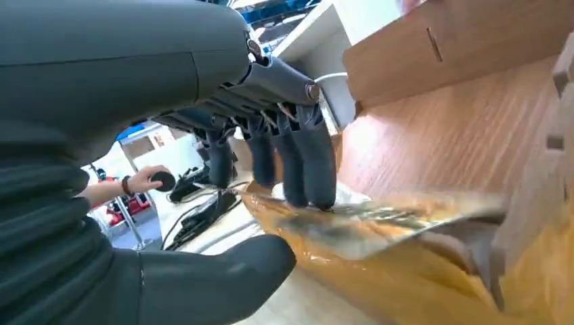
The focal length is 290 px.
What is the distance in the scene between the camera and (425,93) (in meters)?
0.27

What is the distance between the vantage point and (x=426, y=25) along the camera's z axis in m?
0.23

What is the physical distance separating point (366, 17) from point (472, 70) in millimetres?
325

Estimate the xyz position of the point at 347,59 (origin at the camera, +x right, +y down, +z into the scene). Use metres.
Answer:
(0.059, -0.112, 0.310)

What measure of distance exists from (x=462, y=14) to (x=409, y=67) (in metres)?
0.06

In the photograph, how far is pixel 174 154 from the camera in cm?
144.9

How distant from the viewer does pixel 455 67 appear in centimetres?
23.5

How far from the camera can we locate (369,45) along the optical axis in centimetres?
28.0

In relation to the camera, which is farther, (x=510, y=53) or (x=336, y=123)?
(x=336, y=123)

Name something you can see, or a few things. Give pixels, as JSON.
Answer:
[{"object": "card", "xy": [386, 219]}]

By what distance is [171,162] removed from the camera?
4.733 feet

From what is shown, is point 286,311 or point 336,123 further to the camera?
point 336,123

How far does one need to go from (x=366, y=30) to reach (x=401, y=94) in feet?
0.86

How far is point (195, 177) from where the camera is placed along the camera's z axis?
39.48 inches

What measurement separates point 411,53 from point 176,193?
0.89m

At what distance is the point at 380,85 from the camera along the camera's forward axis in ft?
0.99

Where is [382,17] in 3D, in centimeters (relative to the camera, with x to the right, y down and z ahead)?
(16.0, -26.0, 51.1)
